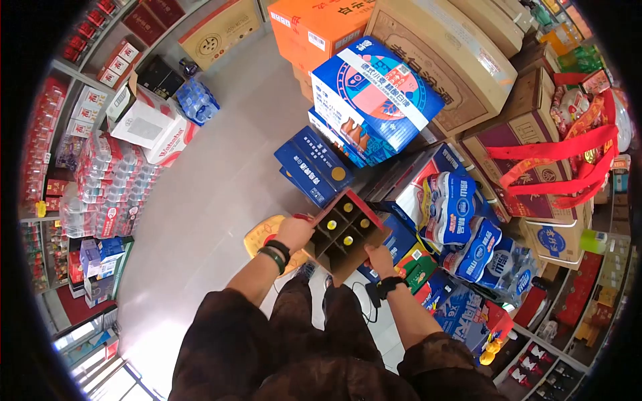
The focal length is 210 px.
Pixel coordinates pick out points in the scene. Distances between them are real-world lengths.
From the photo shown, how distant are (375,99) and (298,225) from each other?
1.179 feet

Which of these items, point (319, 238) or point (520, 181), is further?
point (319, 238)

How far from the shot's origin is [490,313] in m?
0.438

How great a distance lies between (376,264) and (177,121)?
131.9 cm

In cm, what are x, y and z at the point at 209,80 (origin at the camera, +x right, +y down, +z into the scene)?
(-88.4, -87.4, 110.0)

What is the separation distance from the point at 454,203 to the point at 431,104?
26.3 cm

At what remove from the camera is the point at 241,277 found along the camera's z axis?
32.2 centimetres

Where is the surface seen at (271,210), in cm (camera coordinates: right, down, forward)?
(-36.3, 5.5, 118.9)

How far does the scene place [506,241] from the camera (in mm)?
556

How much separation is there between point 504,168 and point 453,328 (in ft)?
1.843

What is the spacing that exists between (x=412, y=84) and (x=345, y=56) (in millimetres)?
181

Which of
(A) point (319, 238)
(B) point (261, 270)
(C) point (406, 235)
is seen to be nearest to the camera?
(B) point (261, 270)

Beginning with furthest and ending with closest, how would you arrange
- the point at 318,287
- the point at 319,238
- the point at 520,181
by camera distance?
the point at 318,287 > the point at 319,238 > the point at 520,181

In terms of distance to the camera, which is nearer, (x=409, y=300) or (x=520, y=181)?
(x=409, y=300)

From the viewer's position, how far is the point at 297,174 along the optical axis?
0.774 meters

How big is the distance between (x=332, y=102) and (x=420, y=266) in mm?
611

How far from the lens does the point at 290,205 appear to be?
118.1 cm

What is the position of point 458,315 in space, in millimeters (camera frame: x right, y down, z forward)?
(460, 416, 559)

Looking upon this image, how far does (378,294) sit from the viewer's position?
474 millimetres

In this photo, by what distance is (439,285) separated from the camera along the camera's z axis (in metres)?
0.662

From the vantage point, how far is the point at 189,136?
44.15 inches

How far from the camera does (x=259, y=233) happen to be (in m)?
0.932
